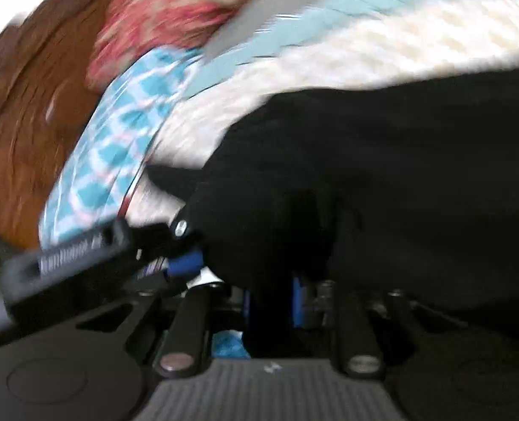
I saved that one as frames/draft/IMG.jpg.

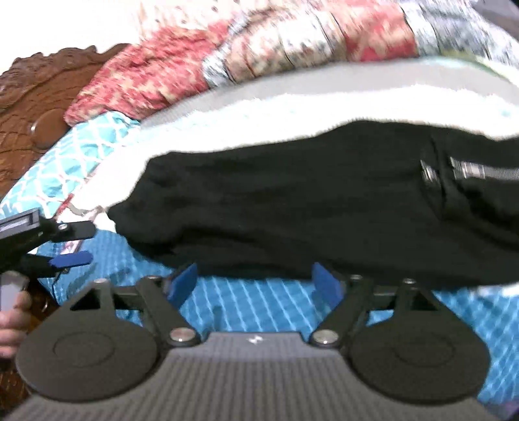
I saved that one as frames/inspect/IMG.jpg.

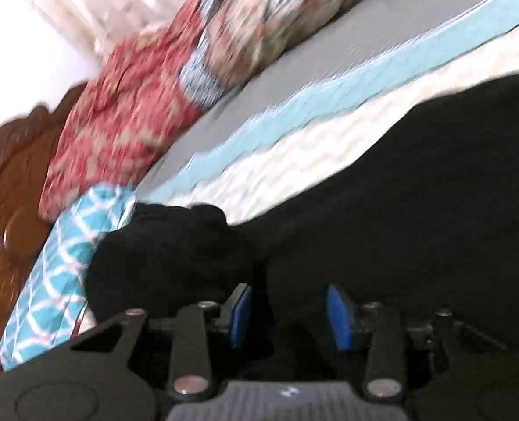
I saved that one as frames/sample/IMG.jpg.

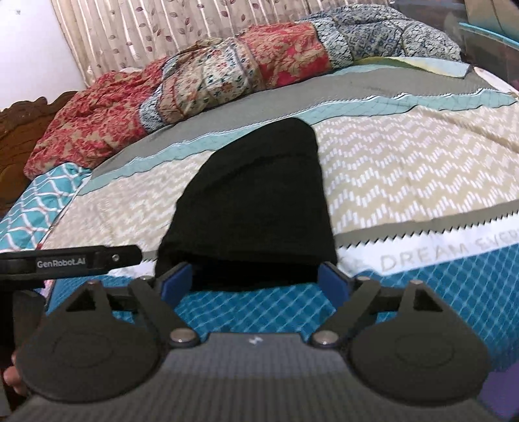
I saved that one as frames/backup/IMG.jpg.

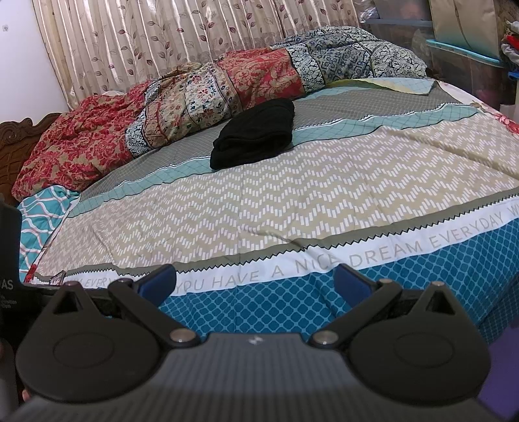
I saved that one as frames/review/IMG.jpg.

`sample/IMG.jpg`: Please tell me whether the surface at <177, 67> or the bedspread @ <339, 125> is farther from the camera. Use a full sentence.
Of the surface at <177, 67> and the bedspread @ <339, 125>, the more distant from the viewpoint is the surface at <177, 67>.

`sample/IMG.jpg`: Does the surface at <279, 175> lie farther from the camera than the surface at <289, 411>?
Yes

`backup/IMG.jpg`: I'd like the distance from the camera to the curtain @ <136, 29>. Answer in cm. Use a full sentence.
Measured from the camera, the curtain @ <136, 29> is 101.1 centimetres away.

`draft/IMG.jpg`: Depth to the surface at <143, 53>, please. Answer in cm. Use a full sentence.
The distance between the lens and the surface at <143, 53> is 71.0 centimetres.

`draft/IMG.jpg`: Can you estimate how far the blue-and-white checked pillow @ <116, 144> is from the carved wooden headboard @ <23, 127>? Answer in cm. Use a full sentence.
The segment joining the carved wooden headboard @ <23, 127> and the blue-and-white checked pillow @ <116, 144> has a length of 41.5 centimetres.

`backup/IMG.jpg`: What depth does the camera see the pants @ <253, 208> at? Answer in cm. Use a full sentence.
The estimated depth of the pants @ <253, 208> from the camera is 24.0 centimetres.

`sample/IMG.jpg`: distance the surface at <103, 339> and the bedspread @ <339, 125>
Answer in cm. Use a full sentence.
Going straight from the surface at <103, 339> to the bedspread @ <339, 125> covers 31.0 centimetres.

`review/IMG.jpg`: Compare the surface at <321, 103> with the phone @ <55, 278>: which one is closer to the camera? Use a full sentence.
In the comparison between the surface at <321, 103> and the phone @ <55, 278>, the closer to the camera is the phone @ <55, 278>.

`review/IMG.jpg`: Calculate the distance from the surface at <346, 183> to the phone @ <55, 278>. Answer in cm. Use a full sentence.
The real-world distance between the surface at <346, 183> and the phone @ <55, 278> is approximately 66.9 centimetres.

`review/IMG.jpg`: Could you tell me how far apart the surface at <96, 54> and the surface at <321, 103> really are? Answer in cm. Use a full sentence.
The distance separating the surface at <96, 54> and the surface at <321, 103> is roughly 141.7 centimetres.

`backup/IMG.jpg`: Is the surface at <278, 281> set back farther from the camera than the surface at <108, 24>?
No

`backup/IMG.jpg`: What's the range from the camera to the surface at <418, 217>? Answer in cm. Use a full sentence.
From where the picture was taken, the surface at <418, 217> is about 21.0 centimetres away.

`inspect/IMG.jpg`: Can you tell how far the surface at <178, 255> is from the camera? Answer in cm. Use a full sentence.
By my estimate, the surface at <178, 255> is 23.5 centimetres from the camera.

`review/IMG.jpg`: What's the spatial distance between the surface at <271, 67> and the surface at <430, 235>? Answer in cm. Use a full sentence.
As the crow flies, the surface at <271, 67> to the surface at <430, 235> is 69.4 centimetres.

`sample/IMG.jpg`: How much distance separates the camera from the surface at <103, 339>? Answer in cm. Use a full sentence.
From the lens, the surface at <103, 339> is about 7.7 centimetres away.

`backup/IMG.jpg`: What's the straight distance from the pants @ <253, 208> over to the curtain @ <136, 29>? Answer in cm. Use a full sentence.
Measured in 3D, the distance from the pants @ <253, 208> to the curtain @ <136, 29> is 148.0 centimetres.

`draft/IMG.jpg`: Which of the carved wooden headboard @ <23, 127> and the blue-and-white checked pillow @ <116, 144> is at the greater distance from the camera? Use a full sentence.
Ranking the carved wooden headboard @ <23, 127> and the blue-and-white checked pillow @ <116, 144> by depth, the farther comes out as the carved wooden headboard.

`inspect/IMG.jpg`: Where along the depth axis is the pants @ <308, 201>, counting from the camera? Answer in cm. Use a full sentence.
The depth of the pants @ <308, 201> is 22.5 centimetres.

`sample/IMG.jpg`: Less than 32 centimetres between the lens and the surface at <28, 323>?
No

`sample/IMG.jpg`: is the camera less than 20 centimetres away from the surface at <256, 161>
No

